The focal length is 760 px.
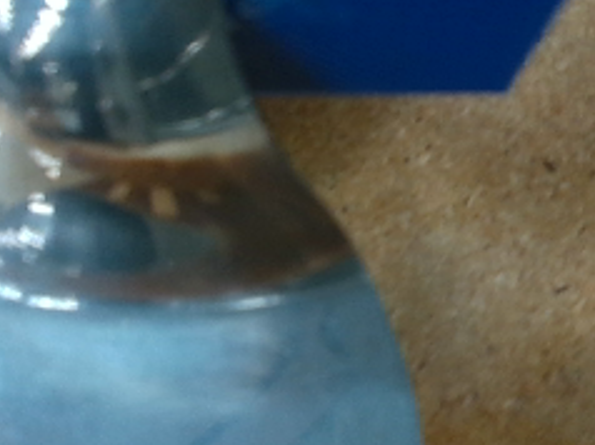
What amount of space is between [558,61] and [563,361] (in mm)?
57

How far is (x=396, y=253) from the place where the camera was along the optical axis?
144 millimetres

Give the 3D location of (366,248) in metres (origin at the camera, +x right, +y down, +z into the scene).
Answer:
(0.013, 0.005, 0.144)

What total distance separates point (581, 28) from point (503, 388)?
0.069m

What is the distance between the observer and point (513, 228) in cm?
14.4

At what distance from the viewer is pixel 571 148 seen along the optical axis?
0.470 feet

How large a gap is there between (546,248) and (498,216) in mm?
11

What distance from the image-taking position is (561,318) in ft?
0.472

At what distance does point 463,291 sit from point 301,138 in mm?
42

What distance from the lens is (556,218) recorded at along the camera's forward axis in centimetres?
14.4

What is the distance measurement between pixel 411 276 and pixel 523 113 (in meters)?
0.037

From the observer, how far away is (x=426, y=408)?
145 mm

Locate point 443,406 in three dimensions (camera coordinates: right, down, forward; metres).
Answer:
(0.028, 0.035, 0.145)

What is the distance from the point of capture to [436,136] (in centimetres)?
14.4

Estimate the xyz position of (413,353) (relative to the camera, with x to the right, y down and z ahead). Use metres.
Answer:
(0.022, 0.025, 0.144)

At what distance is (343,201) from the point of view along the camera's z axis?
5.68 inches

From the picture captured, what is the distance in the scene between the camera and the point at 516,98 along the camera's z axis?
14.3 cm

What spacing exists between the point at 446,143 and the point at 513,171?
14 mm
